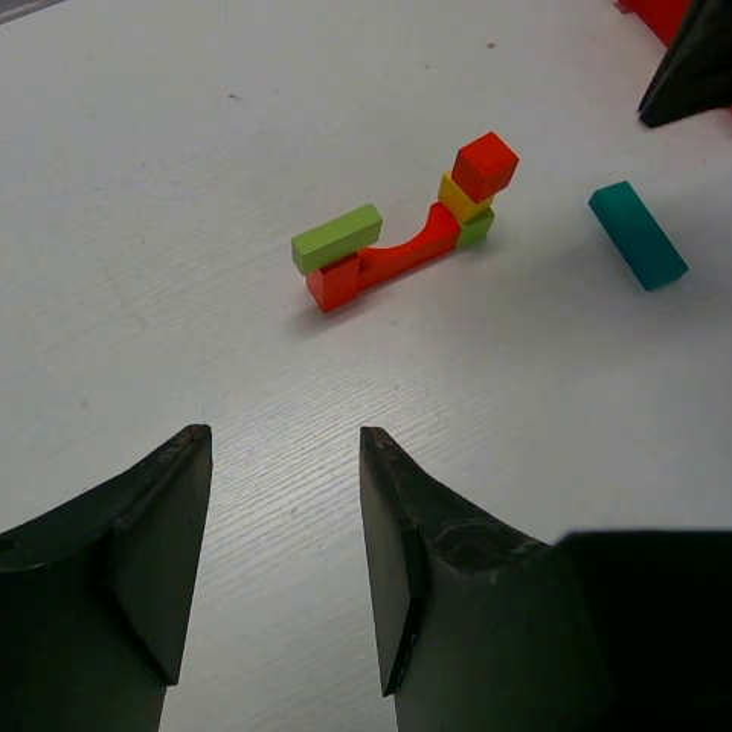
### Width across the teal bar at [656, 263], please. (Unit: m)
The estimated width of the teal bar at [656, 263] is 0.03 m.

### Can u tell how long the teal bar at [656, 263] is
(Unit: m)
The physical length of the teal bar at [656, 263] comes to roughly 0.08 m.

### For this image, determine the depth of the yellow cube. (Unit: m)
The yellow cube lies at roughly 0.37 m from the camera.

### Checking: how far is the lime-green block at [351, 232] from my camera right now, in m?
Relative to the camera, the lime-green block at [351, 232] sits at a depth of 0.32 m.

